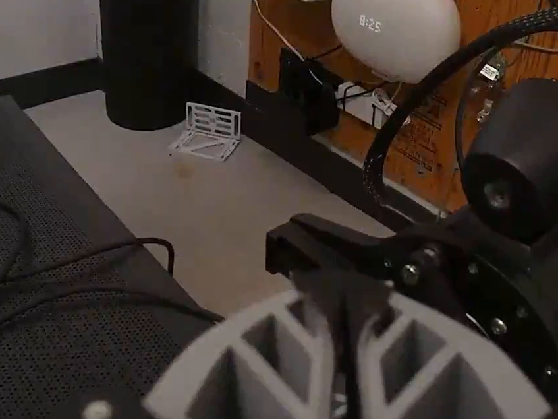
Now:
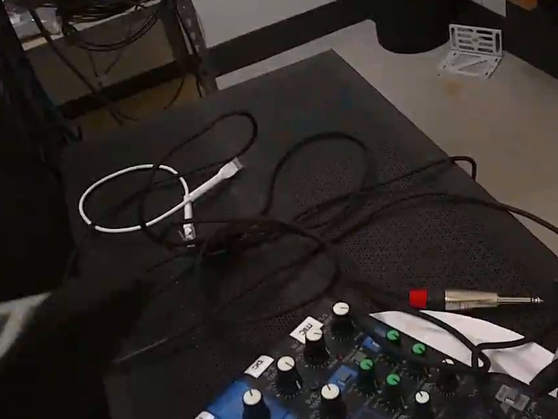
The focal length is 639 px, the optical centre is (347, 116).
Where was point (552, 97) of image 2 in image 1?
[289, 185]
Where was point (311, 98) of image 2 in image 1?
out of view
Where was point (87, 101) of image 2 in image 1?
out of view
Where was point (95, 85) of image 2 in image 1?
out of view
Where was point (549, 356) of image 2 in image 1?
out of view
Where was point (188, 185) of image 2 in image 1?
out of view
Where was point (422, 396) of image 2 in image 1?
out of view
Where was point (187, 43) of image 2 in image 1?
out of view
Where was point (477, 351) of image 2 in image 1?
out of view
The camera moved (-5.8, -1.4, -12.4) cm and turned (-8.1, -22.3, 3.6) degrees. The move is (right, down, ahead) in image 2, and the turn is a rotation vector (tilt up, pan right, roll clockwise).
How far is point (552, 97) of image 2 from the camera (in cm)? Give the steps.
In image 1: (289, 185)
Lens distortion: small
With the camera's turn undone = (289, 185) rotated by (8.1, 22.3, -3.6) degrees = (545, 90)
Parallax in x = 545 − 552 = -7 px, too small to triangulate
Estimated depth ≈ 171.7 cm
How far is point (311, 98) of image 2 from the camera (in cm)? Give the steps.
In image 1: out of view, so can't triangulate
Estimated depth ≈ 68.2 cm
